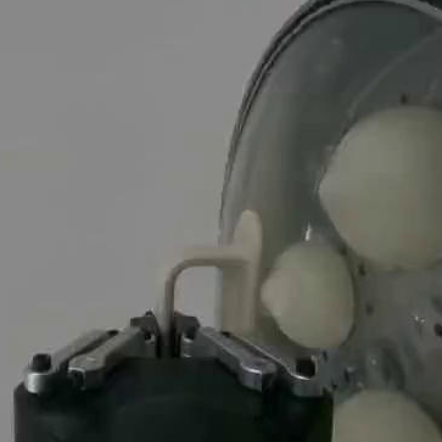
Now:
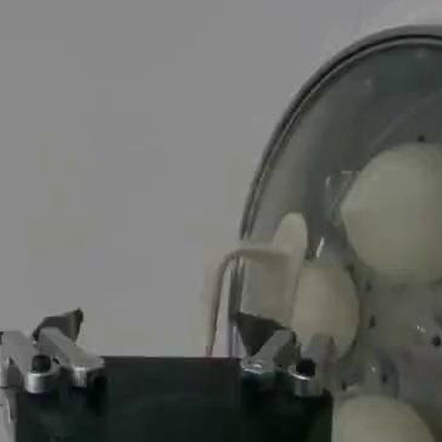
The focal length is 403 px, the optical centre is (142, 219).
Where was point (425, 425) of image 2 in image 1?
[435, 424]
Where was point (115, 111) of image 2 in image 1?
[79, 104]
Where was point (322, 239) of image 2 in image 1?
[308, 224]
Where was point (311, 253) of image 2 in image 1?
[300, 237]
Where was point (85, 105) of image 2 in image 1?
[47, 101]
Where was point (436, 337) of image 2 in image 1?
[438, 326]
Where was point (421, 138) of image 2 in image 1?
[404, 99]
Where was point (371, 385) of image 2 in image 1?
[374, 378]
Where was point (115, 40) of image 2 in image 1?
[69, 28]
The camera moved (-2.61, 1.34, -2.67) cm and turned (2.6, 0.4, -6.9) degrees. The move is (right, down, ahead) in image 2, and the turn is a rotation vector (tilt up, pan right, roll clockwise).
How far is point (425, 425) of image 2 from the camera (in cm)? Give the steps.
In image 1: (435, 424)
Lens distortion: small
Corrected for the turn = (435, 424) rotated by (-2.6, -0.4, 6.9) degrees = (410, 481)
Parallax in y = 481 - 425 = 56 px
Pixels from centre = 481 - 219 = 262 px
Depth = (focal length · move down - pixels from centre · move ahead) / parallax = (403 · 1.34 - 262 · (-2.67)) / 56 = (540.02 - (-699.54)) / 56 = 1239.56 / 56 = 22.1 cm
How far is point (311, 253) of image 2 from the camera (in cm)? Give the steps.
In image 1: (300, 237)
Lens distortion: small
Corrected for the turn = (300, 237) rotated by (-2.6, -0.4, 6.9) degrees = (293, 274)
Parallax in y = 274 - 253 = 21 px
Pixels from centre = 274 - 219 = 55 px
Depth = (focal length · move down - pixels from centre · move ahead) / parallax = (403 · 1.34 - 55 · (-2.67)) / 21 = (540.02 - (-146.85)) / 21 = 686.87 / 21 = 32.7 cm
